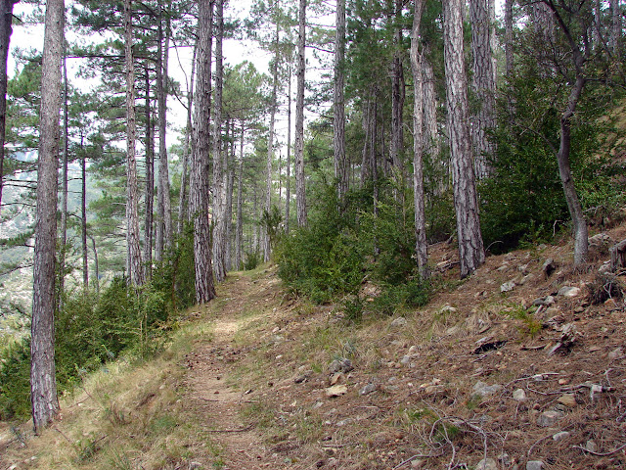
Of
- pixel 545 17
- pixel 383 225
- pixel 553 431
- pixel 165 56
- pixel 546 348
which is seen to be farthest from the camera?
pixel 165 56

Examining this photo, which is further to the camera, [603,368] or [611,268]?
[611,268]

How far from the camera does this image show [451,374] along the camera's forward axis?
11.8 ft

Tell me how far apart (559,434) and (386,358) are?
7.36 ft

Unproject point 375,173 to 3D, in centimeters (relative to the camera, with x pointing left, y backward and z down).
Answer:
(-157, -1070, -154)

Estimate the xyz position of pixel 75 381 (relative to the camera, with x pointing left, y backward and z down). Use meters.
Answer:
(4.15, -7.41, 2.56)

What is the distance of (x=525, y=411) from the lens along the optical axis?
2.67 metres

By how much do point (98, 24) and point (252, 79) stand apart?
39.3ft

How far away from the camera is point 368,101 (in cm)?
1664

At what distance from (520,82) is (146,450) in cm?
715

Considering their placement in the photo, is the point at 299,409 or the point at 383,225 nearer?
the point at 299,409

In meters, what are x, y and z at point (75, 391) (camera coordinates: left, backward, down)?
(3.95, -7.05, 2.60)

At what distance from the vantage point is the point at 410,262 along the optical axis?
6.61 metres

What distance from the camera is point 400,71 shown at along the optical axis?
478 inches

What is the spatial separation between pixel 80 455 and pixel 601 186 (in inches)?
286

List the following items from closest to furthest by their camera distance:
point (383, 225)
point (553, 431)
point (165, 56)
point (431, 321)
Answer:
point (553, 431) < point (431, 321) < point (383, 225) < point (165, 56)

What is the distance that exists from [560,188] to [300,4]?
1158 cm

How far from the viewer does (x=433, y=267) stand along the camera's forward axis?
21.4 feet

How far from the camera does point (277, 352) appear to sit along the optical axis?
20.1 ft

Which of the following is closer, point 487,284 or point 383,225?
point 487,284

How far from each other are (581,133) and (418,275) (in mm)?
3271

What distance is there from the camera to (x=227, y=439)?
12.4ft

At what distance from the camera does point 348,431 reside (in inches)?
128
